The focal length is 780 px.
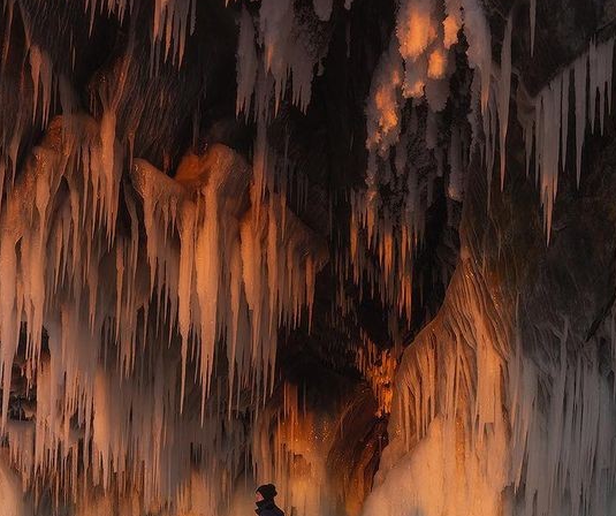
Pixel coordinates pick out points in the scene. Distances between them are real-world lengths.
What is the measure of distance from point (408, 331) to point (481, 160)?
4315 millimetres

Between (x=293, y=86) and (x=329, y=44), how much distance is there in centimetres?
48

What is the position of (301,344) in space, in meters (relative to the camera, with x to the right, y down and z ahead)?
(-0.11, 1.20, 11.10)

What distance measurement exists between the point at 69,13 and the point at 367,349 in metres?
6.70

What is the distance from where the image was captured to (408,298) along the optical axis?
9332mm

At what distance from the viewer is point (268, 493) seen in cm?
692

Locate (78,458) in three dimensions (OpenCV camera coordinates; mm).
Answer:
(-3132, 2723, 10659)

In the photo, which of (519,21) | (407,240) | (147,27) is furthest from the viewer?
(407,240)

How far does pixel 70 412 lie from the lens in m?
9.20

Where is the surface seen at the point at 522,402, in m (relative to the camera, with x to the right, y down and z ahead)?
(1.80, 1.21, 6.89)

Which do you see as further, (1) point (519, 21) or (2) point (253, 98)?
(2) point (253, 98)

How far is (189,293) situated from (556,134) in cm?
371

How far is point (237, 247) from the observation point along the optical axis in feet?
25.0

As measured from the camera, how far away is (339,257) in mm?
9112

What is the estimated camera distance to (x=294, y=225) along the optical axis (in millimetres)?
8112

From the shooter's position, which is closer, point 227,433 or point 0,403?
point 0,403

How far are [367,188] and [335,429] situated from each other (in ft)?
18.9

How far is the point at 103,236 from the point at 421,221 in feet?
10.6

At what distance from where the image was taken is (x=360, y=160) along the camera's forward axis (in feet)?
24.8

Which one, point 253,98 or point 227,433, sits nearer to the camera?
point 253,98

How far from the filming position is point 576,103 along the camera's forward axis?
471 centimetres

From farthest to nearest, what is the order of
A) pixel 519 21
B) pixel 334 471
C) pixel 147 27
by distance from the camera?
pixel 334 471, pixel 147 27, pixel 519 21

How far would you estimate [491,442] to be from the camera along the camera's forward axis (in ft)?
24.0
